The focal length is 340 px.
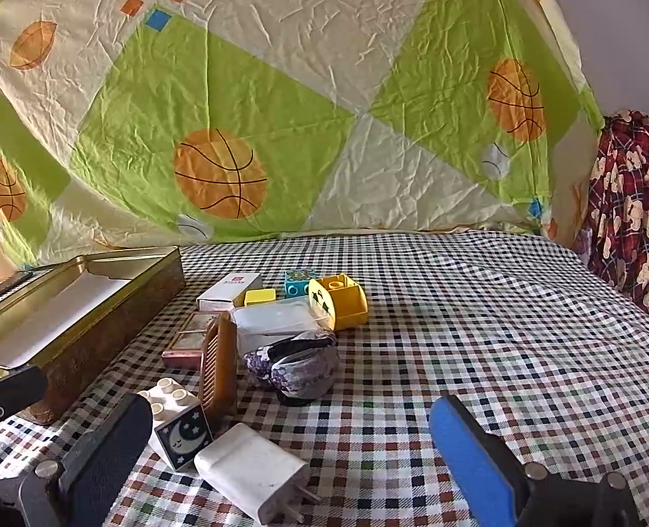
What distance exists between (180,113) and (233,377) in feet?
1.53

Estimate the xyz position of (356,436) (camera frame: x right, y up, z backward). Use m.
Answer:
(0.020, -0.099, -0.177)

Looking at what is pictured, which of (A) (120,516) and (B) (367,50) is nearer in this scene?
(A) (120,516)

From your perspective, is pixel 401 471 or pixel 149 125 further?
pixel 149 125

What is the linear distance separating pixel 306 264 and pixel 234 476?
0.35 meters

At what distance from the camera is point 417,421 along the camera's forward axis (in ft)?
0.61

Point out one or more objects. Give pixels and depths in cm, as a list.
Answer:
- checked tablecloth (506, 349): 25.1 cm

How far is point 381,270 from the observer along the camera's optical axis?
437 mm

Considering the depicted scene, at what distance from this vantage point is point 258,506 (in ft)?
0.38

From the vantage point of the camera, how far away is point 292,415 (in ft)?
0.65

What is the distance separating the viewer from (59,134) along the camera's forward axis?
464 millimetres

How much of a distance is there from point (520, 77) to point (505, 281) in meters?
0.41

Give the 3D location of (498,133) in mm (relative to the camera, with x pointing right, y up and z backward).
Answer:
(318, 242, -525)

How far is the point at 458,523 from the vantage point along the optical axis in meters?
0.12

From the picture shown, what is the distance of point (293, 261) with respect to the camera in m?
0.48

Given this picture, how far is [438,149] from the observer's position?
1.754 feet

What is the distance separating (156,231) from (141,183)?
0.10 metres

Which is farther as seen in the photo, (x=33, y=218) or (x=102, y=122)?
(x=33, y=218)
